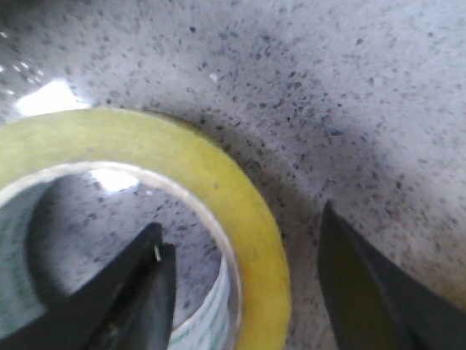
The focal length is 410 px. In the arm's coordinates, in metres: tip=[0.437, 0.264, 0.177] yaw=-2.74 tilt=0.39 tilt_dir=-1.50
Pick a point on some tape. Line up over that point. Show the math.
Tape: at (26, 153)
Spot straight below the gripper: (246, 248)
Gap right in the image ≈ -0.058 m
Gap up in the image ≈ 0.029 m
Image right, in the arm's axes = (cos(yaw), sin(yaw)) = (cos(-2.74), sin(-2.74)) = (-0.920, -0.391)
Image up, in the arm's axes = (-sin(yaw), cos(yaw)) = (0.391, -0.920)
Move = gap right * image right + gap up * image up = -0.058 * (-0.920, -0.391) + 0.029 * (0.391, -0.920) = (0.065, -0.004) m
Goal = tip + move = (0.437, 0.264) + (0.065, -0.004) = (0.502, 0.260) m
Distance to move = sqrt(0.065^2 + (-0.004)^2) = 0.065 m
Lined up before moving (within 0.02 m)? 0.065 >= 0.02, so no
